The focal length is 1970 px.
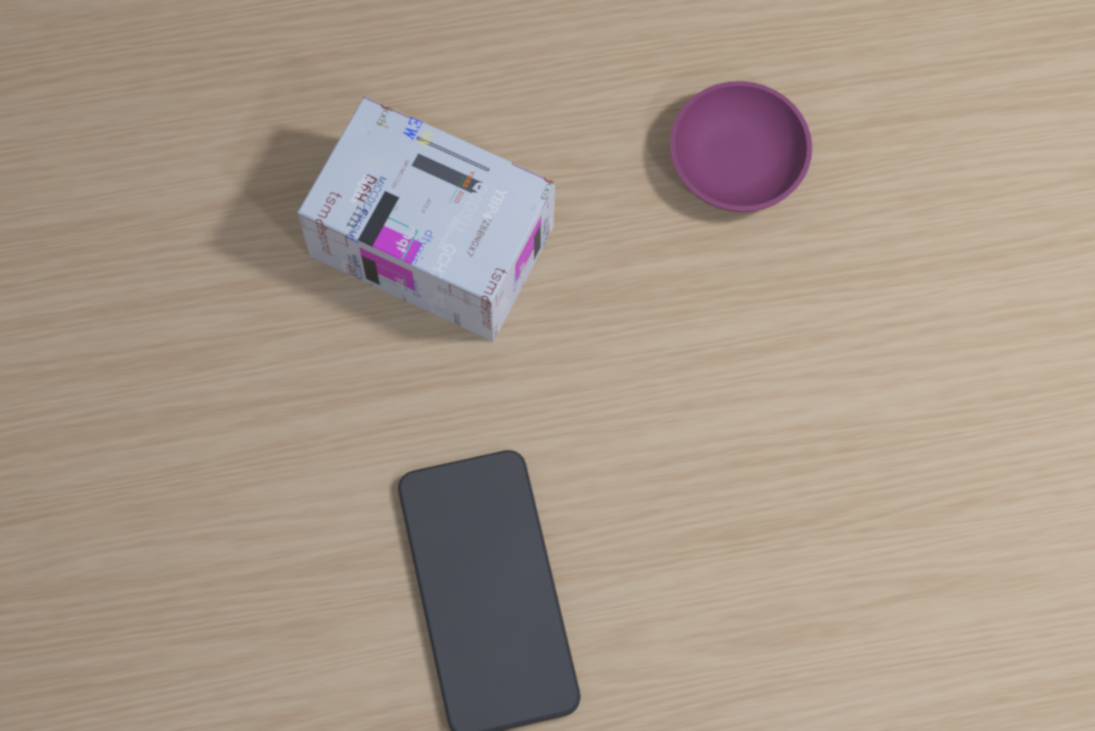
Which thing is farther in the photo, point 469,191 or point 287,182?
point 287,182

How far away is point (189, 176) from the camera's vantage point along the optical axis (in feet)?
3.769

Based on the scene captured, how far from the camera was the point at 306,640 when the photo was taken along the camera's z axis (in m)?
1.063

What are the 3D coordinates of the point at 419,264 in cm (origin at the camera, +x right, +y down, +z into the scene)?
(-6.9, -5.4, 106.2)

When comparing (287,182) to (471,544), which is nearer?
(471,544)

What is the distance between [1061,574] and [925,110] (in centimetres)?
28.5

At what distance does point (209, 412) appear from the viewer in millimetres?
1103

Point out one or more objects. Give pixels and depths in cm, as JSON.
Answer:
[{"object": "bowl", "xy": [741, 146], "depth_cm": 115.4}]

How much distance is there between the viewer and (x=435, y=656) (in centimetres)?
105.3

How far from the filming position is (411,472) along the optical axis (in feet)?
3.562

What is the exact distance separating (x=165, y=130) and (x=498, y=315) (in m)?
0.234

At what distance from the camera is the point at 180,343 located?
1.116 m

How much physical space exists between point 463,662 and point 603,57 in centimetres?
37.1

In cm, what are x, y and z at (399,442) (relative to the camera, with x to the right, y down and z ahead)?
(-8.3, 4.3, 109.9)

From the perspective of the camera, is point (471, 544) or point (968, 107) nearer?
point (471, 544)

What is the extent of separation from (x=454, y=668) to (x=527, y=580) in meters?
0.061

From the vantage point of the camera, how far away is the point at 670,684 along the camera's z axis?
1.058 metres

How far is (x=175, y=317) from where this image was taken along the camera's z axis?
3.678ft
